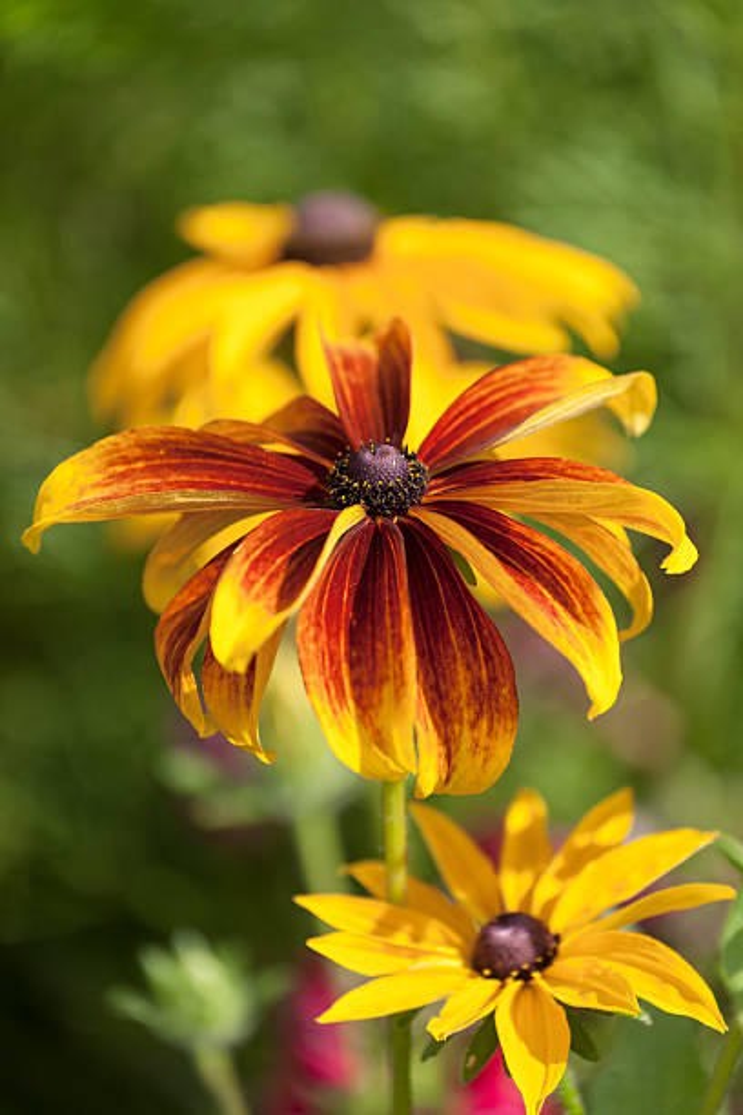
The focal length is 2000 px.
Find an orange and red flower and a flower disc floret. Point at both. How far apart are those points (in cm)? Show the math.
Orange and red flower: at (381, 556), depth ≈ 29.6 cm
Flower disc floret: at (377, 480), depth ≈ 30.4 cm
Difference across the image ≈ 1.2 cm
Depth difference = 30.4 - 29.6 = 0.8 cm
Total distance = √(difference across the image² + depth difference²) = √(1.2² + 0.8²) = 1.4 cm
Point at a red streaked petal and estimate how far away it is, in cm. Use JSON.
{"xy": [166, 478], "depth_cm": 29.9}
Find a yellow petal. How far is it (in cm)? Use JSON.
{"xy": [623, 875], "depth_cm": 30.4}
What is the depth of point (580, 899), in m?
0.307
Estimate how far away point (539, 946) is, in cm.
29.7
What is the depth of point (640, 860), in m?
0.303
